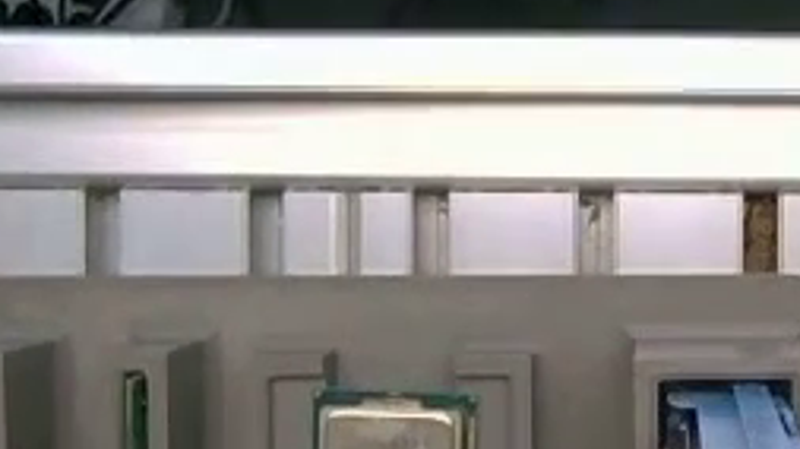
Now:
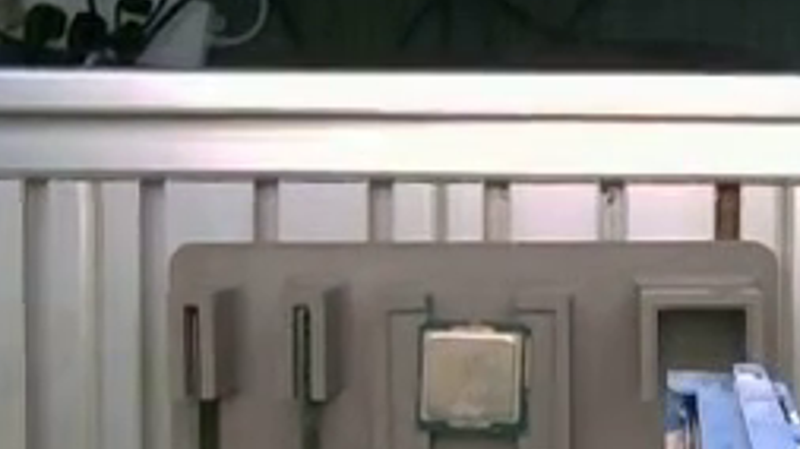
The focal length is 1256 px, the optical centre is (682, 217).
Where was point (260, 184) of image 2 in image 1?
[95, 194]
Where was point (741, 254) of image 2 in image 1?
[781, 295]
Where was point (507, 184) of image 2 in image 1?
[446, 193]
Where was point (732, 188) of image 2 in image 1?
[767, 197]
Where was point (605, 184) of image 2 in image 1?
[587, 193]
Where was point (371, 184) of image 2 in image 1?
[253, 193]
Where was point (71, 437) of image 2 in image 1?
out of view
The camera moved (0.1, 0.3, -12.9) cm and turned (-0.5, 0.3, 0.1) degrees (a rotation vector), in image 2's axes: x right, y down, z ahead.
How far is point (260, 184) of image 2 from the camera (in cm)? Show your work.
Match in image 1: (95, 194)
Lens distortion: small
Corrected for the turn = (95, 194) rotated by (0.5, -0.3, -0.1) degrees = (87, 184)
Disparity in x = 87 - 260 = -173 px
Pixels from centre = 87 - 682 = -595 px
Depth = (focal length * move right - pixels from centre * move ahead) / disparity = (1256 * 0.1 - (-595) * (-12.9)) / (-173) = (125.6 - 7675.5) / (-173) = -7549.9 / (-173) = 43.6 cm
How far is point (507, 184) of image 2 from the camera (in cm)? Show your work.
Match in image 1: (446, 193)
Lens distortion: small
Corrected for the turn = (446, 193) rotated by (0.5, -0.3, -0.1) degrees = (439, 182)
Disparity in x = 439 - 507 = -68 px
Pixels from centre = 439 - 682 = -243 px
Depth = (focal length * move right - pixels from centre * move ahead) / disparity = (1256 * 0.1 - (-243) * (-12.9)) / (-68) = (125.6 - 3134.7) / (-68) = -3009.1 / (-68) = 44.3 cm
